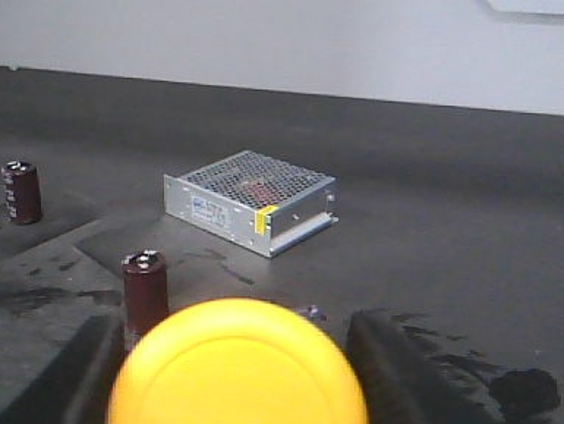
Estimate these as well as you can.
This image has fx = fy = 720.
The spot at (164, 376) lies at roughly 10 centimetres from the camera.
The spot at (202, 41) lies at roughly 104 centimetres from the camera.
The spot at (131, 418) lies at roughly 10 centimetres from the camera.
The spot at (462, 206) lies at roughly 70 centimetres from the camera.
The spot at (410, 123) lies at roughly 91 centimetres from the camera.
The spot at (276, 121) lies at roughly 92 centimetres from the camera.
